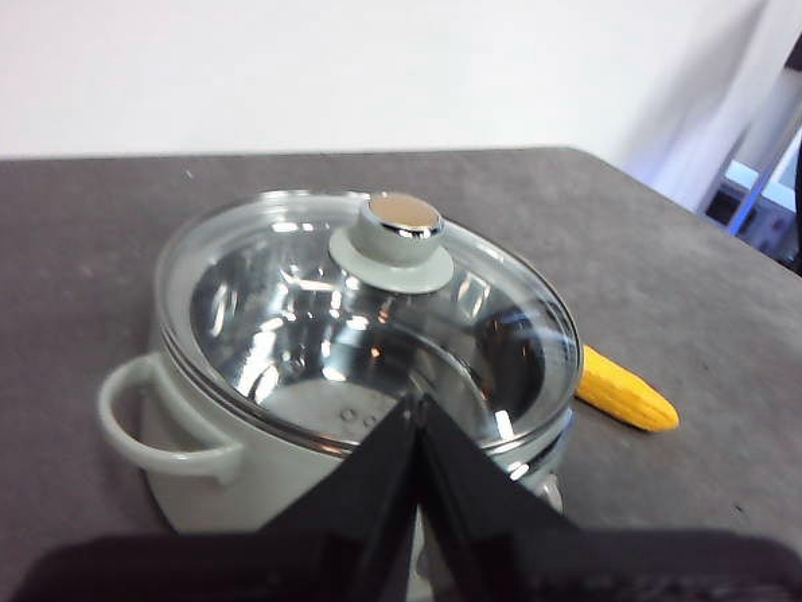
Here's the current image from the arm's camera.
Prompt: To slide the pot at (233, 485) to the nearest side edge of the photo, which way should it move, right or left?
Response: left

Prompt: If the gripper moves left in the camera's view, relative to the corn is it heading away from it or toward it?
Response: away from it

